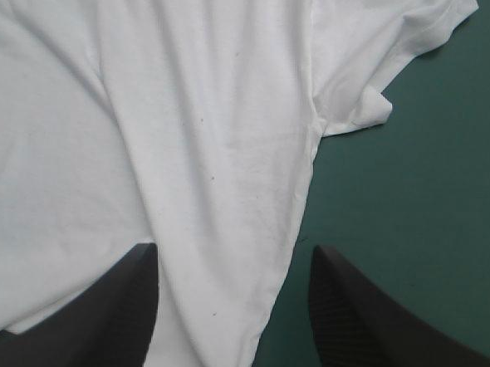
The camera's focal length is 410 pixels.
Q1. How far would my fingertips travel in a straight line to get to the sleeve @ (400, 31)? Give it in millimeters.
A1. 329

